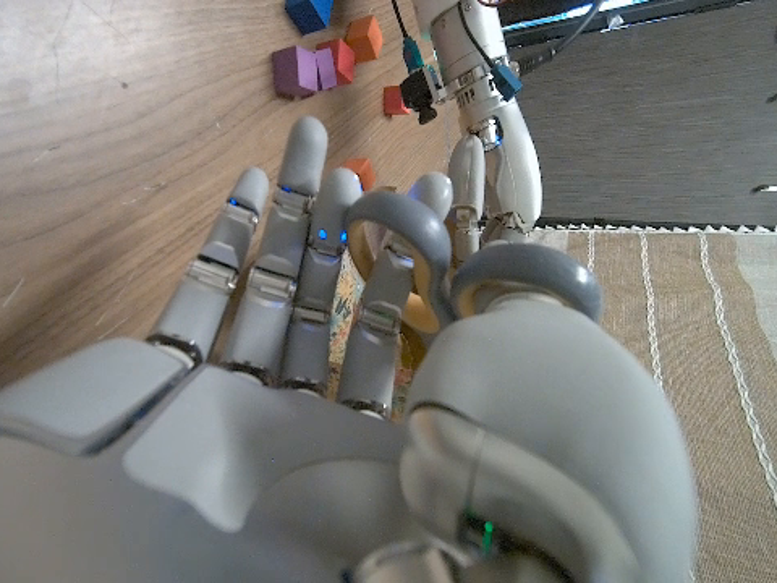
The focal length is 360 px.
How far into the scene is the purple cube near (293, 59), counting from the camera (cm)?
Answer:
28.0 centimetres
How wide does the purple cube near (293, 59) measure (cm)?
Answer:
3.5 centimetres
